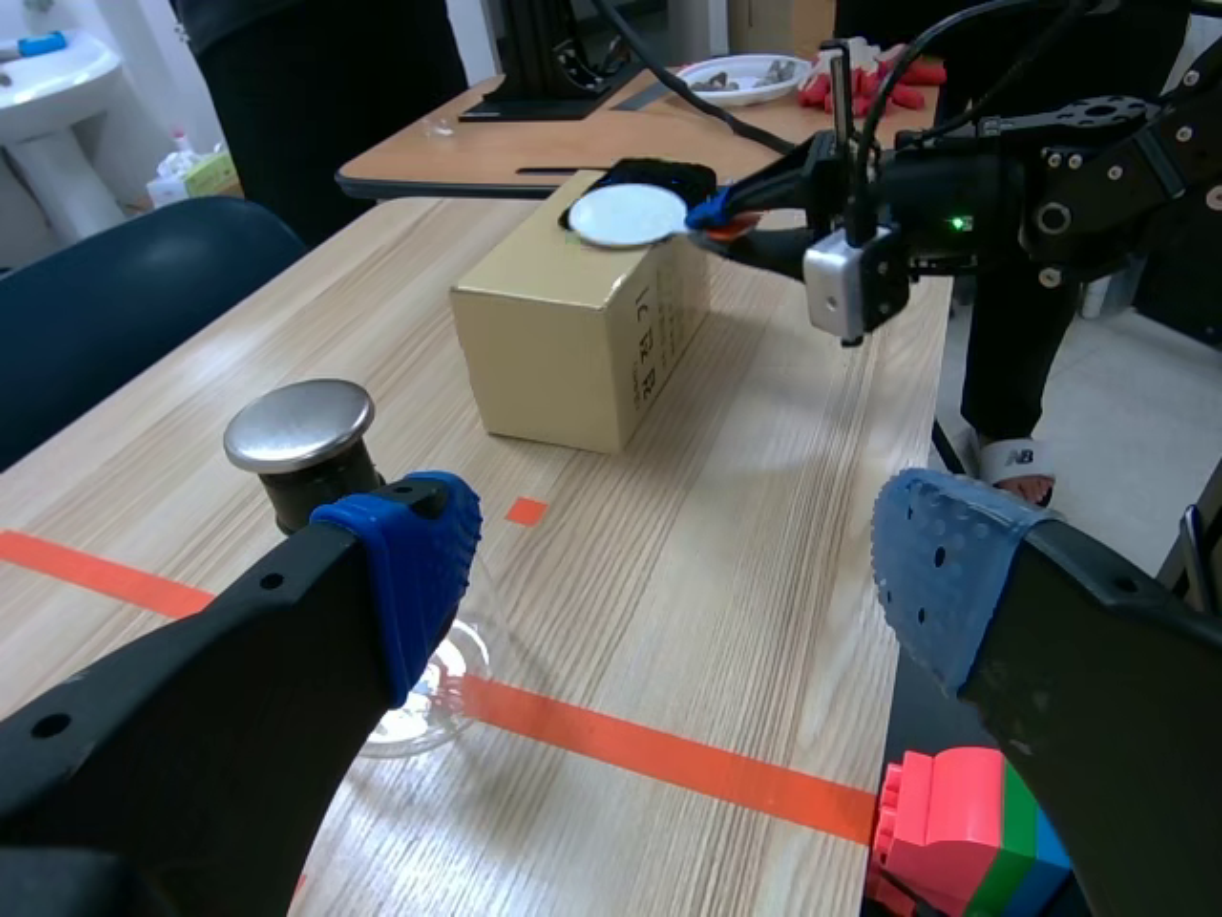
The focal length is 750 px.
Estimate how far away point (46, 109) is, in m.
1.858
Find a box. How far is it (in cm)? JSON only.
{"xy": [575, 333], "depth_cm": 40.9}
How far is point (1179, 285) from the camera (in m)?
1.694
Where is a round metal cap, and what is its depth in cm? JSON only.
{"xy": [294, 428], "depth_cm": 24.7}
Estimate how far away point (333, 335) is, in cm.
61.1
